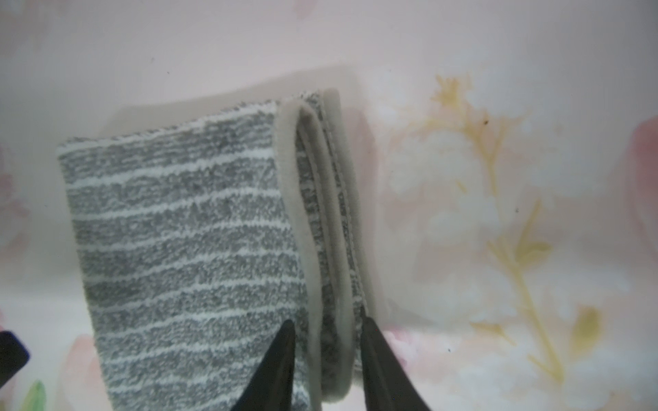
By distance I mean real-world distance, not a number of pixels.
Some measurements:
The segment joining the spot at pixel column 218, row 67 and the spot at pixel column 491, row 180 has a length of 14 centimeters.
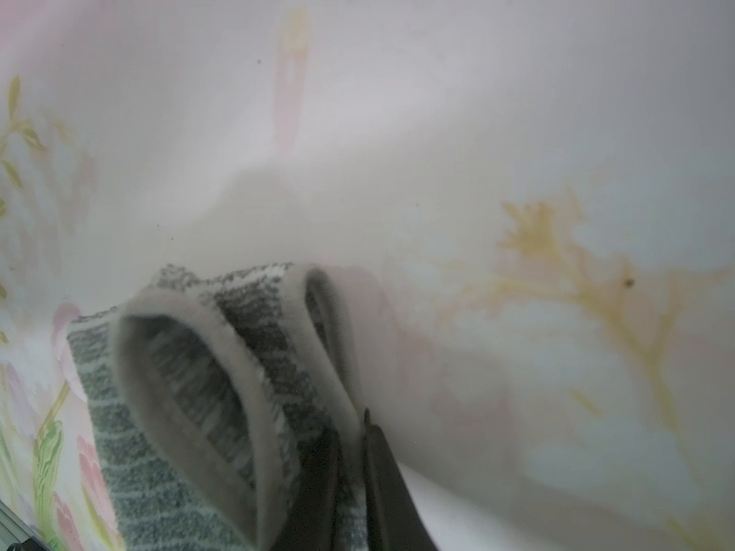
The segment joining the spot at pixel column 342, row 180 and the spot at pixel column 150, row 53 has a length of 10 centimeters.
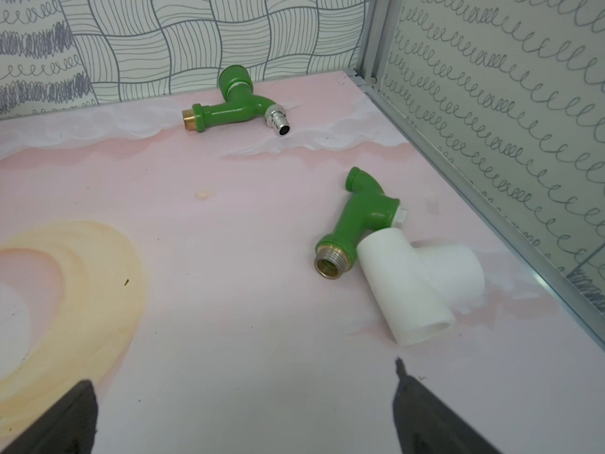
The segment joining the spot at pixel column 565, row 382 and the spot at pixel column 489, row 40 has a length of 28 centimeters.
